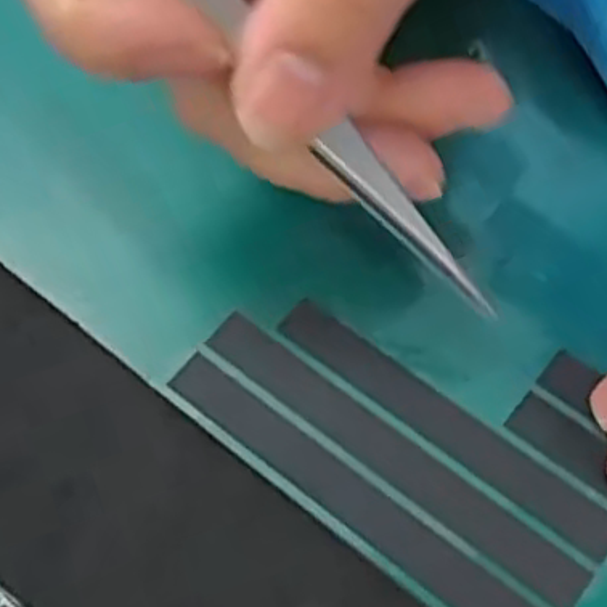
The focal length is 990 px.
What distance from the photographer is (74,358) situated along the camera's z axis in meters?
0.206

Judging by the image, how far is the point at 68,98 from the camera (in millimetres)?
751

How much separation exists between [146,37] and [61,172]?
2.057 feet

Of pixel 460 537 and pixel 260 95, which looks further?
pixel 460 537

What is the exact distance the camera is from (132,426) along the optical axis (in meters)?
0.199

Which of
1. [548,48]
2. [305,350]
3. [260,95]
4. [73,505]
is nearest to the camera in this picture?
[260,95]

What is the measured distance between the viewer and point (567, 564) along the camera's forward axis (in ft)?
0.630

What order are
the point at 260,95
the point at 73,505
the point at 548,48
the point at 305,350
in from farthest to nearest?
the point at 548,48
the point at 305,350
the point at 73,505
the point at 260,95

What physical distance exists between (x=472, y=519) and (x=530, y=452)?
0.062 feet

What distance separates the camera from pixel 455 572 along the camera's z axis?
0.190m

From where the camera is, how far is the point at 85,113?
75.8 centimetres

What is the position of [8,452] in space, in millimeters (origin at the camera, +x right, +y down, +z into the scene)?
(-58, 29, 194)

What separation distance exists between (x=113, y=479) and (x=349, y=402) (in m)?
0.051

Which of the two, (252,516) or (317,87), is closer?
(317,87)

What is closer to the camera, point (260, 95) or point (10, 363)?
point (260, 95)

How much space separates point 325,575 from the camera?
18.2 cm

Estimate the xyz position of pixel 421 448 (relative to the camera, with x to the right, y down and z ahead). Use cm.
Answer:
(2.4, 3.0, 20.3)

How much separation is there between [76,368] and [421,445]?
73 mm

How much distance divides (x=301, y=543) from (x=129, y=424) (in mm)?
42

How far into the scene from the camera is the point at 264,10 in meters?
0.170

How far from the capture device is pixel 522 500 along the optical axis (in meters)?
0.198

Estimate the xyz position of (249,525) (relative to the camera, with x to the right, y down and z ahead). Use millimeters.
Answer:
(-10, 43, 190)
